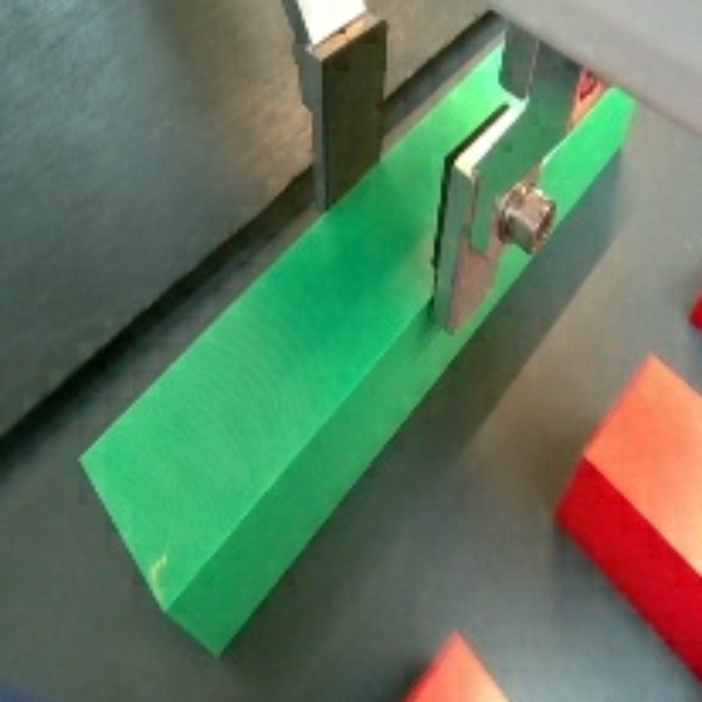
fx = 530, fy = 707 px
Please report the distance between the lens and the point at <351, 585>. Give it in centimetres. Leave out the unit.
14.3
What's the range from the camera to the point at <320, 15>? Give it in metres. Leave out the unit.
0.138
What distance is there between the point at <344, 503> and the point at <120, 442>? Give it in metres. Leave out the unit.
0.061
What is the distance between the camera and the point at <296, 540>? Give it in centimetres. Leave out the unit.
14.7
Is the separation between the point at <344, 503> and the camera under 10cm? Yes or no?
No
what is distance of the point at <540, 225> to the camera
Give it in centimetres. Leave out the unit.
11.6
